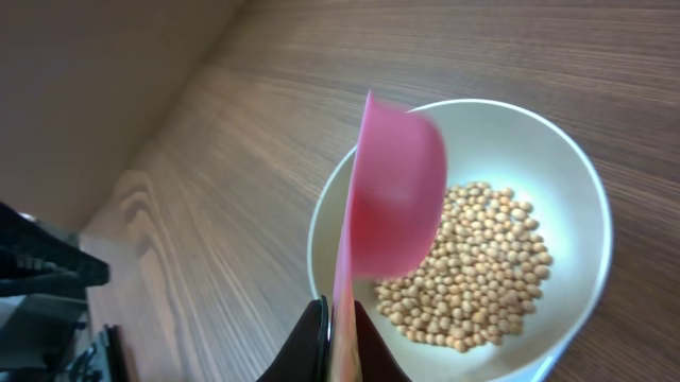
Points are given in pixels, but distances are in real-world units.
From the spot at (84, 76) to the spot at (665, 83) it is 34.8 inches.
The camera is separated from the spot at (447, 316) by 8.8 inches.
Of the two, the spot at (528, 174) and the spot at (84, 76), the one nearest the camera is the spot at (528, 174).
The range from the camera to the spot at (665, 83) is 9.6 inches.
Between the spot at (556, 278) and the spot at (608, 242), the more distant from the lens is the spot at (556, 278).
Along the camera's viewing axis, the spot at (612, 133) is 9.9 inches out.
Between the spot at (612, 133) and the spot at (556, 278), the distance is 5.1 inches.
